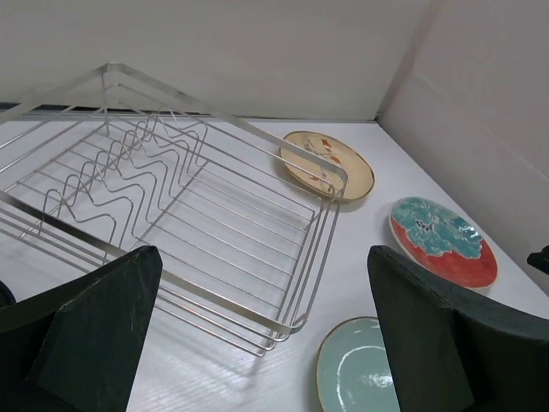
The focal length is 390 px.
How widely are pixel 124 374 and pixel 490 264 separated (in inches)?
28.62

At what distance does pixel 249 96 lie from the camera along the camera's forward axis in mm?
818

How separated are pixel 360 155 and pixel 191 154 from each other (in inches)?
13.79

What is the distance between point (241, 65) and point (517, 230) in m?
0.66

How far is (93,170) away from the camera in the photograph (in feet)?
1.84

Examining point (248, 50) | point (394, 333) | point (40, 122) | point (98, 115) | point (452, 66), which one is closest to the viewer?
point (394, 333)

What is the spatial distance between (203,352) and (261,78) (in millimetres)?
565

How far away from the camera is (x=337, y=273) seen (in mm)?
582

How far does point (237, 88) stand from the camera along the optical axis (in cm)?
78.9

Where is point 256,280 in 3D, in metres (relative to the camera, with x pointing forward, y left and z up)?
(0.522, 0.024, -0.099)

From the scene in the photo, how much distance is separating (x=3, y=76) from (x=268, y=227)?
0.45 meters

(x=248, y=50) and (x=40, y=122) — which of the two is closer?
(x=40, y=122)

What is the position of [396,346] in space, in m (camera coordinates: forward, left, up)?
(0.115, -0.036, -0.042)

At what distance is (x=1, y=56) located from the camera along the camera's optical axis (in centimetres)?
55.4

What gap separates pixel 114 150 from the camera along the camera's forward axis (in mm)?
614

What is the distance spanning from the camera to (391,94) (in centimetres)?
103.4

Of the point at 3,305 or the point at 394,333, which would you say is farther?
the point at 3,305

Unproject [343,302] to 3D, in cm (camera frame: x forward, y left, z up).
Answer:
(54.5, -9.7, -13.5)

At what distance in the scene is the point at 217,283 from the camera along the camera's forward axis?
19.60 inches

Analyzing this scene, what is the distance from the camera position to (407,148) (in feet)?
3.32

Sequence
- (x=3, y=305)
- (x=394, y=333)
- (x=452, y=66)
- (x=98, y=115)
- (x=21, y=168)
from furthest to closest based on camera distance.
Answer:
(x=452, y=66), (x=98, y=115), (x=21, y=168), (x=3, y=305), (x=394, y=333)

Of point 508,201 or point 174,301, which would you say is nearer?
point 174,301

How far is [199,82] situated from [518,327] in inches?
29.14
